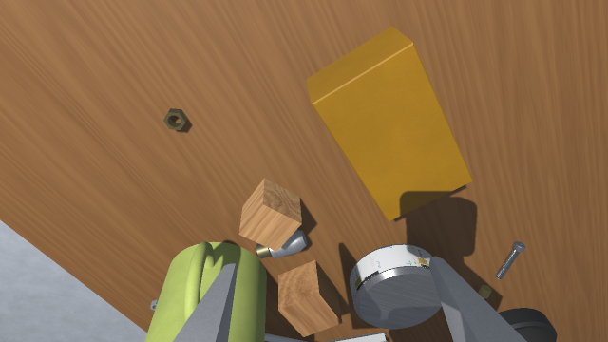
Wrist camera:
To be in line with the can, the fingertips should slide 70 mm right.
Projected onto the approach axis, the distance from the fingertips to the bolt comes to 148 mm.
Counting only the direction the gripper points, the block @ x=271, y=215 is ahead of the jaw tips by 111 mm.
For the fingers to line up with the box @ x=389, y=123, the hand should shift 43 mm right.
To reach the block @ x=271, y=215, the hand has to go left.
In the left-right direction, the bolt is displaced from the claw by 190 mm right.
